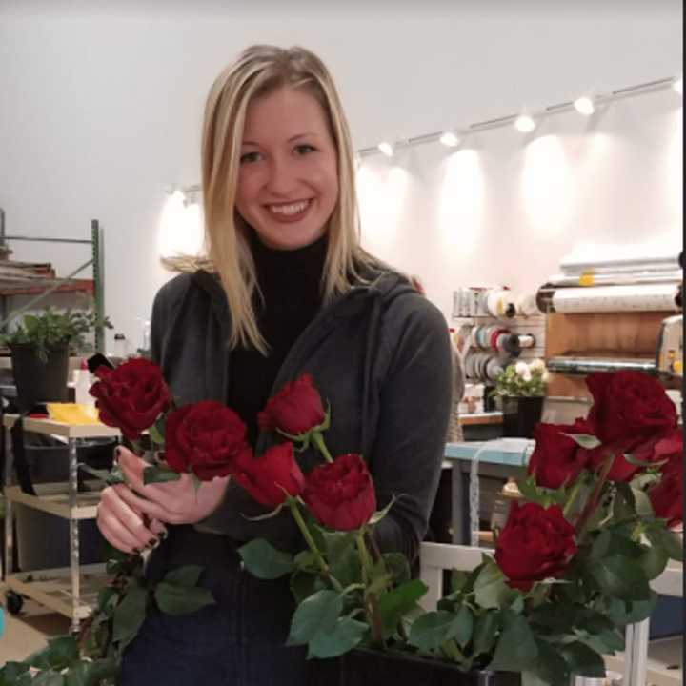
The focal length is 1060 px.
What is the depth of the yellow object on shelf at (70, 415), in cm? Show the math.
Endpoints: (47, 413), (98, 414)
True span ≈ 20.1 cm
Span in pixels = √((98 − 47)² + (414 − 413)²) = 51 px
Distance from the camera = focal length × true span ÷ span in pixels = 1060 × 20.1 ÷ 51 = 417.8 cm
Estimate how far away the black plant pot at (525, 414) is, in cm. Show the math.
Endpoints: (501, 411), (542, 411)
True span ≈ 22.0 cm
Span in pixels = 542 − 501 = 41 px
Distance from the camera = focal length × true span ÷ span in pixels = 1060 × 22.0 ÷ 41 = 568.8 cm
